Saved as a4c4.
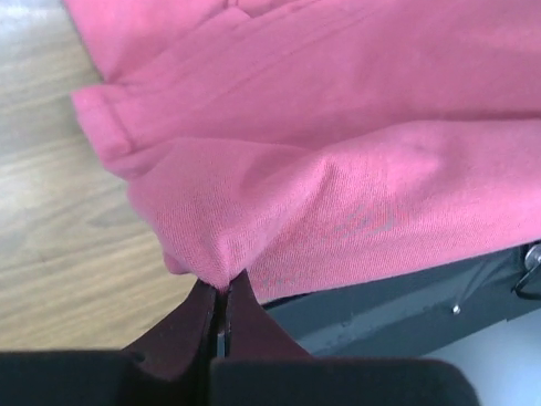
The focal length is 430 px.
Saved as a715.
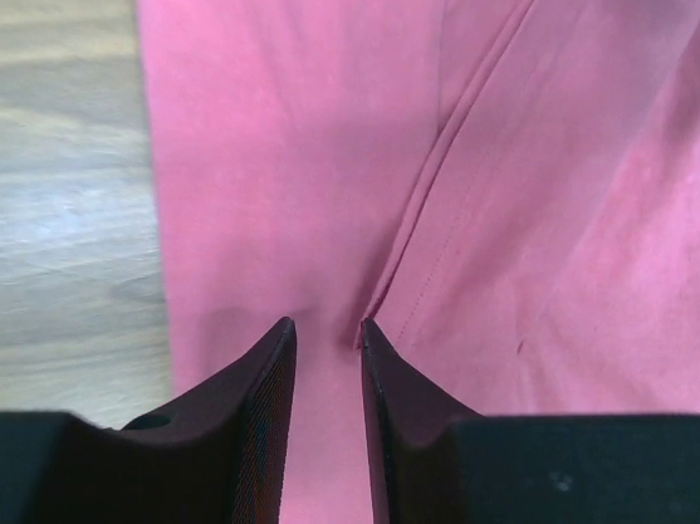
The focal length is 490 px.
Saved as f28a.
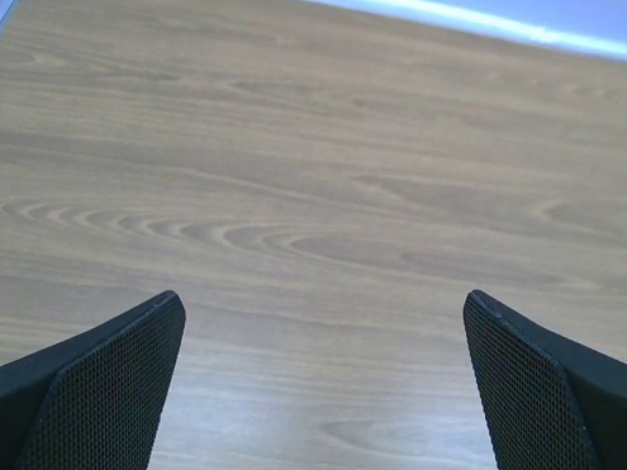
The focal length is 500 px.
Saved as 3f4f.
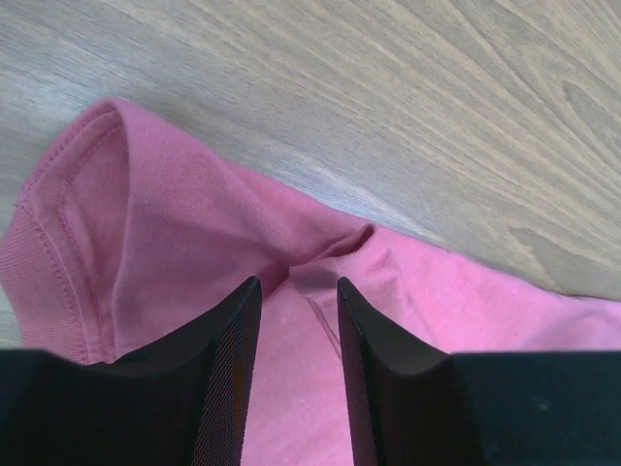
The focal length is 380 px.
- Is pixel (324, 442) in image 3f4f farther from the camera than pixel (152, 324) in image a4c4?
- No
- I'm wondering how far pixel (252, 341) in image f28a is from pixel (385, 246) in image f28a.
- 13.9 centimetres
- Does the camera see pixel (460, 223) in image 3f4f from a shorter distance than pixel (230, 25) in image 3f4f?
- No
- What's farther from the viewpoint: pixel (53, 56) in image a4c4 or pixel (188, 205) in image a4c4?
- Pixel (53, 56) in image a4c4
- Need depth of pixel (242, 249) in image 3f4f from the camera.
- 16.3 centimetres
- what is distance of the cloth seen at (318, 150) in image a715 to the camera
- 17.6 centimetres
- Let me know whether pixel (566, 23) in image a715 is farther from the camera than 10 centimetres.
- Yes
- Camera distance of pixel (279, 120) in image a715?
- 17.3 centimetres
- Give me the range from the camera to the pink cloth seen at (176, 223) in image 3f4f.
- 14.8 centimetres
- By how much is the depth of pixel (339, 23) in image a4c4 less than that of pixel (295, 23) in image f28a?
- 28.1 centimetres
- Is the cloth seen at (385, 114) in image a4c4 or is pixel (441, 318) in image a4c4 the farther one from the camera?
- Pixel (441, 318) in image a4c4
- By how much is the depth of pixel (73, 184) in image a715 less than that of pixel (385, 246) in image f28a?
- 26.5 centimetres
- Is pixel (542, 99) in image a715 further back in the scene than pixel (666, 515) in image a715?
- Yes
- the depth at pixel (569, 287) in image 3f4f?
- 27.7 centimetres
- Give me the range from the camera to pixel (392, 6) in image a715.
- 17.3 centimetres
